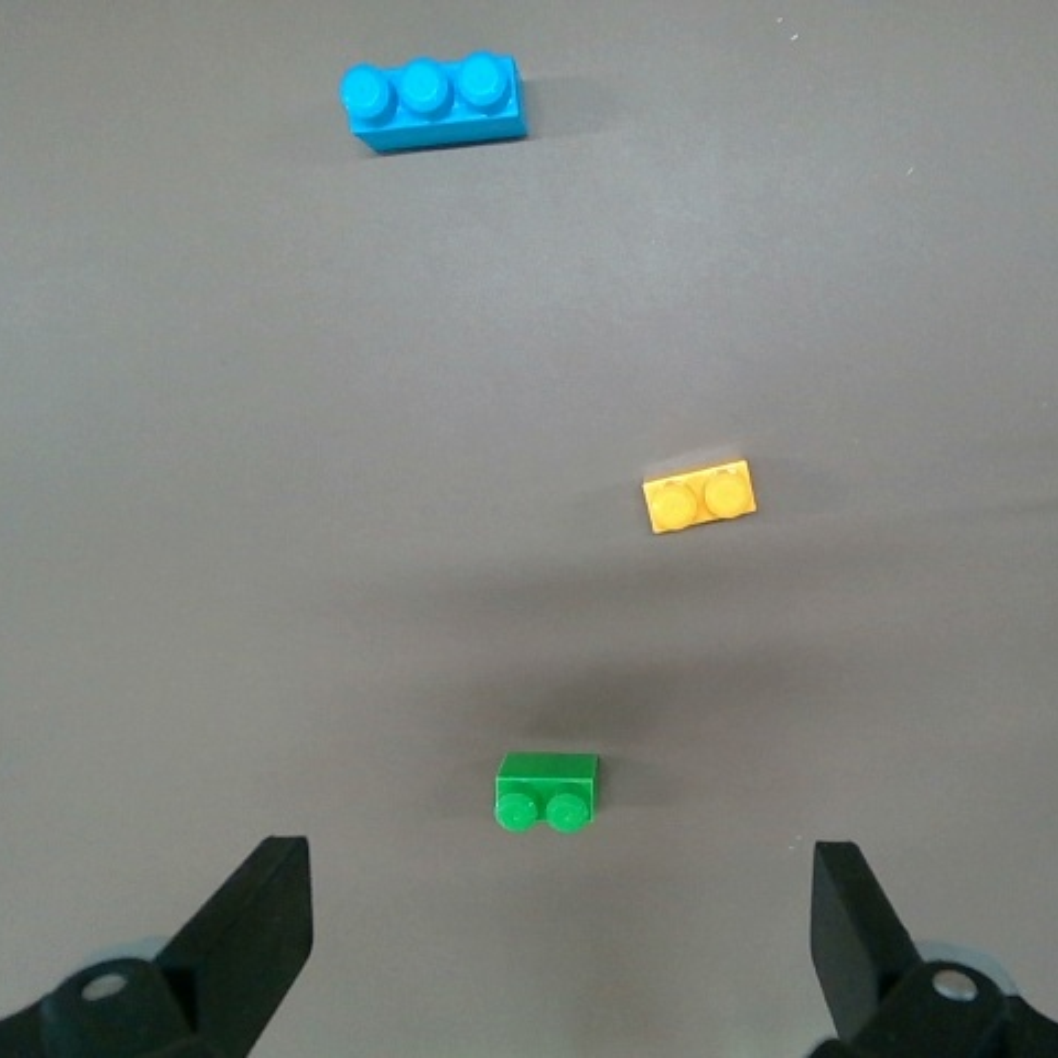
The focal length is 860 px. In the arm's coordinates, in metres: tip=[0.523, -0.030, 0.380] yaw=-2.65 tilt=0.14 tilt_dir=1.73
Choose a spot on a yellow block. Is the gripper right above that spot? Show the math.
Yellow block: at (713, 494)
Spot straight below the gripper: (630, 505)
Offset right in the picture ≈ 0.049 m
Offset up in the picture ≈ 0.013 m
Picture right, in the arm's axes = (cos(yaw), sin(yaw)) = (cos(-2.65), sin(-2.65)) = (-0.882, -0.472)
Picture up, in the arm's axes = (-sin(yaw), cos(yaw)) = (0.472, -0.882)
Move = offset right × picture right + offset up × picture up = 0.049 × (-0.882, -0.472) + 0.013 × (0.472, -0.882) = (-0.037, -0.035) m
Target = tip + move = (0.523, -0.030) + (-0.037, -0.035) = (0.486, -0.065) m
Length of the move = √((-0.037)² + (-0.035)²) = 0.051 m
Lined up (within 0.02 m)? 0.051 ≥ 0.02, so no
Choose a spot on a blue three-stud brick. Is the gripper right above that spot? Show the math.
Blue three-stud brick: at (424, 104)
Spot straight below the gripper: (630, 505)
Offset right in the picture ≈ -0.106 m
Offset up in the picture ≈ 0.227 m
Picture right, in the arm's axes = (cos(yaw), sin(yaw)) = (cos(-2.65), sin(-2.65)) = (-0.882, -0.472)
Picture up, in the arm's axes = (-sin(yaw), cos(yaw)) = (0.472, -0.882)
Move = offset right × picture right + offset up × picture up = -0.106 × (-0.882, -0.472) + 0.227 × (0.472, -0.882) = (0.201, -0.150) m
Target = tip + move = (0.523, -0.030) + (0.201, -0.150) = (0.724, -0.180) m
Length of the move = √(0.201² + (-0.150)²) = 0.251 m
Lined up (within 0.02 m)? 0.251 ≥ 0.02, so no
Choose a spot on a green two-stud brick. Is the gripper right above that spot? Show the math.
Green two-stud brick: at (552, 787)
Spot straight below the gripper: (630, 505)
Offset right in the picture ≈ -0.050 m
Offset up in the picture ≈ -0.172 m
Picture right, in the arm's axes = (cos(yaw), sin(yaw)) = (cos(-2.65), sin(-2.65)) = (-0.882, -0.472)
Picture up, in the arm's axes = (-sin(yaw), cos(yaw)) = (0.472, -0.882)
Move = offset right × picture right + offset up × picture up = -0.050 × (-0.882, -0.472) + (-0.172) × (0.472, -0.882) = (-0.037, 0.175) m
Target = tip + move = (0.523, -0.030) + (-0.037, 0.175) = (0.486, 0.145) m
Length of the move = √((-0.037)² + 0.175²) = 0.179 m
Lined up (within 0.02 m)? 0.179 ≥ 0.02, so no
